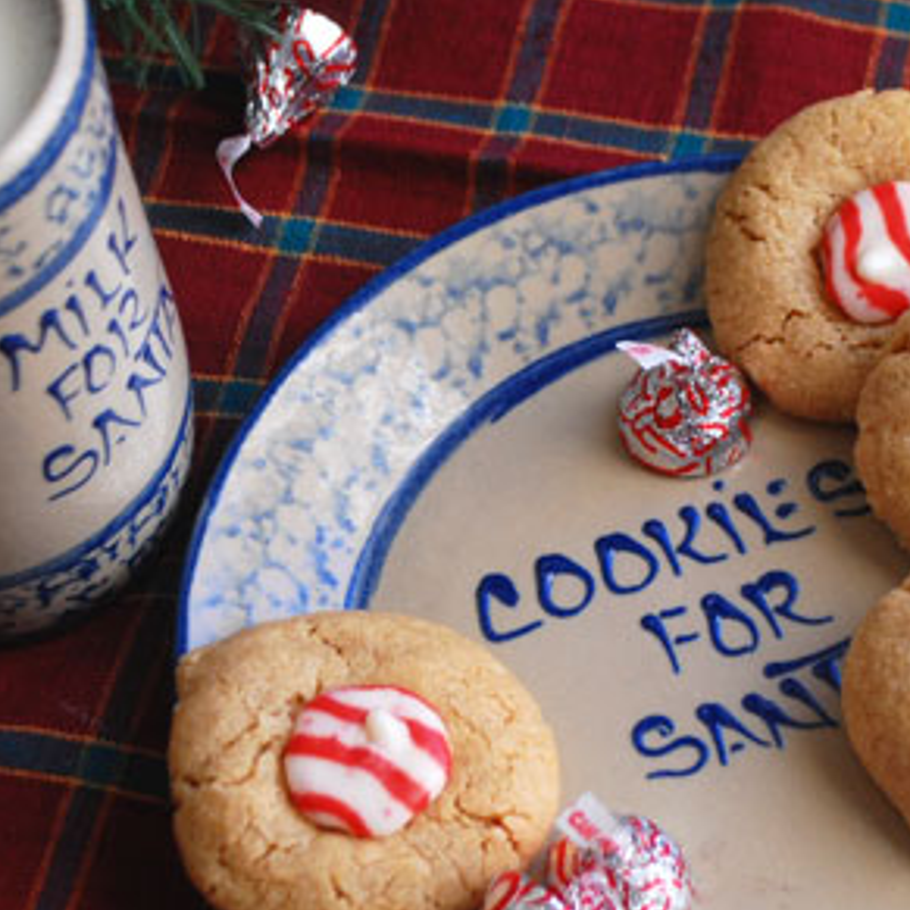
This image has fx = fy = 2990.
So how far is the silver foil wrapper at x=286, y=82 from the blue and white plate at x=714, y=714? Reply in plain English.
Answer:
roughly 15.6 centimeters
